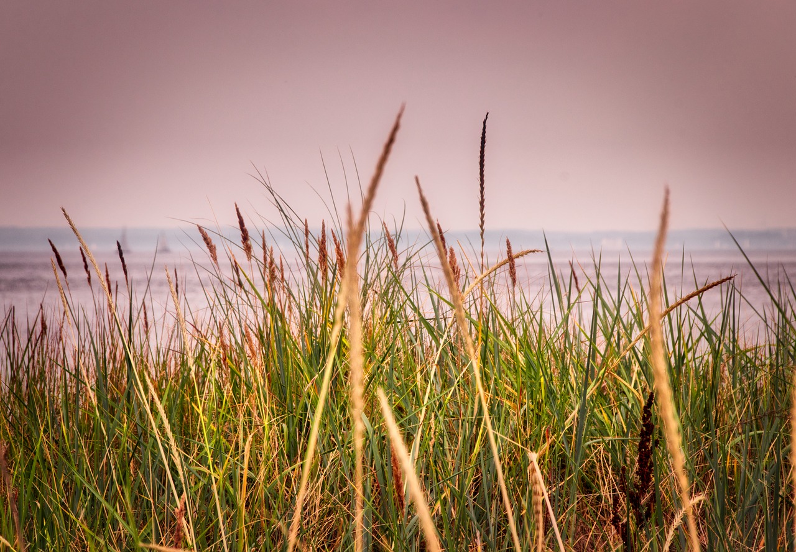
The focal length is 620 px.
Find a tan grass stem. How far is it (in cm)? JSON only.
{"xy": [138, 381], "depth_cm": 75.0}
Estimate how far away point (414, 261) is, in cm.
144.2
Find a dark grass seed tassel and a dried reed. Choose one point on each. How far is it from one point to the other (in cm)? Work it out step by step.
Dark grass seed tassel: pixel (482, 189), depth ≈ 110.1 cm
Dried reed: pixel (244, 235), depth ≈ 119.6 cm
Gap across the image ≈ 45.5 cm
Depth gap = 119.6 − 110.1 = 9.5 cm
Distance = √(gap across the image² + depth gap²) = √(45.5² + 9.5²) = 46.5 cm
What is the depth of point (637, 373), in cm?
121.7
